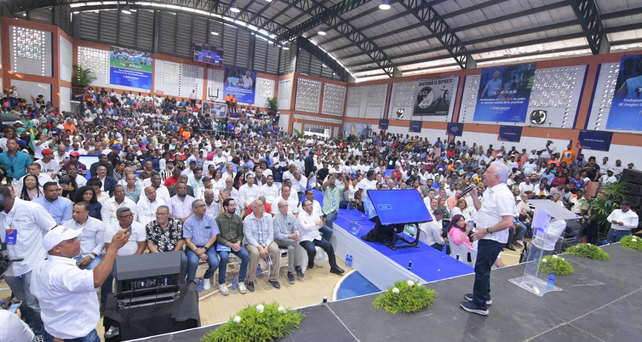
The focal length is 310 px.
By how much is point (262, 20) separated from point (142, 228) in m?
22.3

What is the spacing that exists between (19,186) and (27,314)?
2.91 m

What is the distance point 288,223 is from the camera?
16.5ft

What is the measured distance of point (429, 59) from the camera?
19.2m

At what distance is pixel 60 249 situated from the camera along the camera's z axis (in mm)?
1934

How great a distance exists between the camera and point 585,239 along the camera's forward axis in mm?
7645

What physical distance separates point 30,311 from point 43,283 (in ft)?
4.53

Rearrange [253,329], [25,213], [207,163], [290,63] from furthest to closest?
[290,63]
[207,163]
[25,213]
[253,329]

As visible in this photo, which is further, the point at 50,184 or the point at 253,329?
the point at 50,184

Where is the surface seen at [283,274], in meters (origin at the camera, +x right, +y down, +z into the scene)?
(-0.63, 1.71, 5.12)

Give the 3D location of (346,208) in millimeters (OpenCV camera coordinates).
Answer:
(645, 933, 7707)

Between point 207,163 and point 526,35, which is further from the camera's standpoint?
point 526,35

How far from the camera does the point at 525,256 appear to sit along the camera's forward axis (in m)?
5.20

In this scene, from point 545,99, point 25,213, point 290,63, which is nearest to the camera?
point 25,213

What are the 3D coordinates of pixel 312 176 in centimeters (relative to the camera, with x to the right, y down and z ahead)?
(-24, 15, 899)

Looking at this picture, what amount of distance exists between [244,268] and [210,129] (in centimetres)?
1584

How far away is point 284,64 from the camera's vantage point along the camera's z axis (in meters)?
25.5

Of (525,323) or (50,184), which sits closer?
(525,323)

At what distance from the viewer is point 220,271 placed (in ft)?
14.3

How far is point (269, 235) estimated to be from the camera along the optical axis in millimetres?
4824

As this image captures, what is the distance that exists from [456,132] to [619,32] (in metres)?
7.41

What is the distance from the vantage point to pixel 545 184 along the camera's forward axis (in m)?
9.79

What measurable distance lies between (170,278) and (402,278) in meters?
3.00
